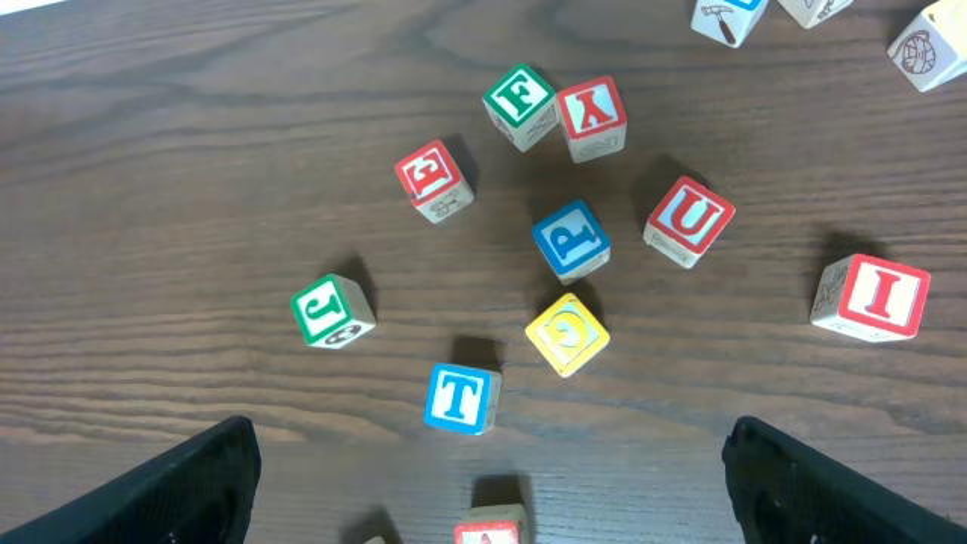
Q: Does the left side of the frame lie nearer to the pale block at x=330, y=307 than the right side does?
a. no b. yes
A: b
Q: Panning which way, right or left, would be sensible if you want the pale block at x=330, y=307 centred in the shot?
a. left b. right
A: a
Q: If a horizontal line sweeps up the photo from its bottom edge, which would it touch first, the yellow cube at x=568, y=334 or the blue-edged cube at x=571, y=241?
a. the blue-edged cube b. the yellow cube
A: b
